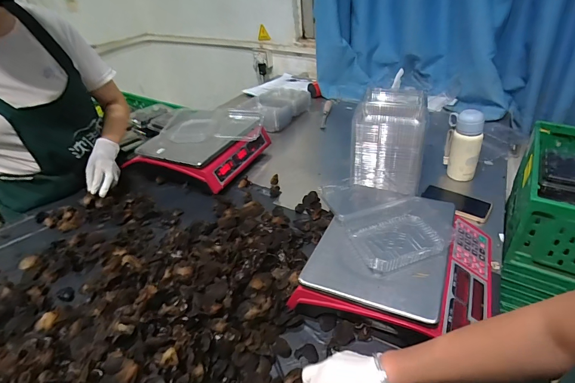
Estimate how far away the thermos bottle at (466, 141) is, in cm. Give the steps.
Edges: (468, 109), (458, 181)
Real size across the view ≈ 19.7 cm
Size in pixels = √((468 - 458)² + (181 - 109)²) = 73 px
Focal length ≈ 340 px
Distance from the camera = focal length × real size / size in pixels = 340 × 19.7 / 73 = 91.8 cm
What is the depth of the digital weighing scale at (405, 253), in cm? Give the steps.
Edges: (308, 257), (498, 310)
Real size across the view ≈ 35.9 cm
Size in pixels = √((498 - 308)² + (310 - 257)²) = 197 px
Distance from the camera = focal length × real size / size in pixels = 340 × 35.9 / 197 = 62.0 cm
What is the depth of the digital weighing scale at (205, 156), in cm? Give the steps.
Edges: (121, 166), (270, 140)
Real size across the view ≈ 44.5 cm
Size in pixels = √((270 - 121)² + (166 - 140)²) = 151 px
Distance from the camera = focal length × real size / size in pixels = 340 × 44.5 / 151 = 100.2 cm
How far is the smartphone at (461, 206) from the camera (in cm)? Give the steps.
Edges: (425, 188), (488, 216)
Real size across the view ≈ 17.2 cm
Size in pixels = √((488 - 425)² + (216 - 188)²) = 69 px
Distance from the camera = focal length × real size / size in pixels = 340 × 17.2 / 69 = 84.8 cm
